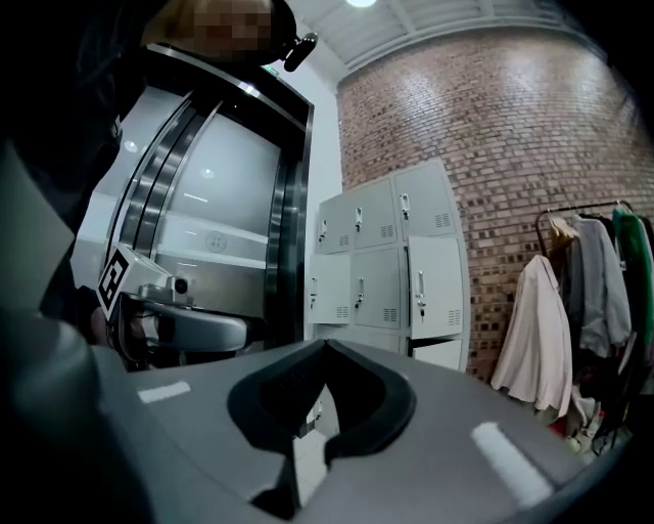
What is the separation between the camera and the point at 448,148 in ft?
3.097

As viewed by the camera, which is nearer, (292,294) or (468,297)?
(468,297)

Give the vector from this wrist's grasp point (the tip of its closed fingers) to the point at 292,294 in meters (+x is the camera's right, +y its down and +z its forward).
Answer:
(-0.224, 0.168, 0.873)

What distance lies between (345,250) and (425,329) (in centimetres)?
61.9

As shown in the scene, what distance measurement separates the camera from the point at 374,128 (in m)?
1.442

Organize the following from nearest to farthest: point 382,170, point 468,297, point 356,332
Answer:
1. point 468,297
2. point 356,332
3. point 382,170

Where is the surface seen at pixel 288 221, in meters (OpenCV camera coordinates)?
(-0.297, -0.292, 1.122)

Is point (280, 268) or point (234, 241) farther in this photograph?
point (280, 268)

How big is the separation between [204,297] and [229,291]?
0.494 feet

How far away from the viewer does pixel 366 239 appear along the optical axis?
34.82 inches

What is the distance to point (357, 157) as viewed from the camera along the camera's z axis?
154.1cm

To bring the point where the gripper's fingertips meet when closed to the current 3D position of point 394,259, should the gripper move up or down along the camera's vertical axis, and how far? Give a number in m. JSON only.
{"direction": "up", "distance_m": 0.058}

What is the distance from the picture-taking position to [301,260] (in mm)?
1028

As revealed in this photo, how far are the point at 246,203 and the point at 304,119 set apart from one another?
1138 millimetres

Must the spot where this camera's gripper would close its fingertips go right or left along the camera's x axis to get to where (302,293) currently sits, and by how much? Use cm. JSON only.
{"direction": "left", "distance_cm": 16.0}

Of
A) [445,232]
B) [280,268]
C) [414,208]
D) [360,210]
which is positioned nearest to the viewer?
[445,232]

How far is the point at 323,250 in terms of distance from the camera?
42.79 inches

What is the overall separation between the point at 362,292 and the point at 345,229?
0.410m

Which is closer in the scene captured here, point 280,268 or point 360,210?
point 360,210

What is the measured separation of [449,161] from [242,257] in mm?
1738

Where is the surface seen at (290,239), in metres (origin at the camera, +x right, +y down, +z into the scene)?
(-0.266, -0.145, 1.072)

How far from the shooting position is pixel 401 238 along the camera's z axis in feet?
2.482

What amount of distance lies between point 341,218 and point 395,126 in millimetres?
1346

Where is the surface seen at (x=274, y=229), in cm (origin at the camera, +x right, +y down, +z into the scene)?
(-41.0, -23.3, 112.8)

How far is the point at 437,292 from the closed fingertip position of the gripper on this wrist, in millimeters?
638

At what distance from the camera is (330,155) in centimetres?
152.0

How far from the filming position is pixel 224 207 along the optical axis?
867mm
